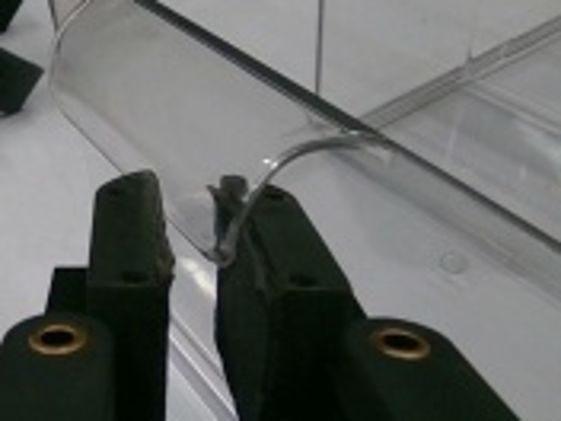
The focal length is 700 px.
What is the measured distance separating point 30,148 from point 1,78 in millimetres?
32

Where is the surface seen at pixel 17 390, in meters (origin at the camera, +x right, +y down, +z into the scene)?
(-0.024, 0.017, 0.061)

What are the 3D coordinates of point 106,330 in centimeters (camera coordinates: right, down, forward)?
(-1.8, 1.3, 7.2)

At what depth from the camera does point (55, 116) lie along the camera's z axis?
0.939 feet

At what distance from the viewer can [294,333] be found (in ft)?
0.26

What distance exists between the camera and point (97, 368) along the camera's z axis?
0.07 m

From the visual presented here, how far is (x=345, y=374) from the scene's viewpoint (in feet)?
0.25

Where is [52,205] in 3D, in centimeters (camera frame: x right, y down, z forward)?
(-8.3, -0.2, 24.2)

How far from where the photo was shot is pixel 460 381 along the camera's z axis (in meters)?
0.07

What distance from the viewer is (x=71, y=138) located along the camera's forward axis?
0.900 feet

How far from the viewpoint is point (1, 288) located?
0.21 meters

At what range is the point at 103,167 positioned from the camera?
26.0cm

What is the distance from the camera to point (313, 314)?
8.0 centimetres
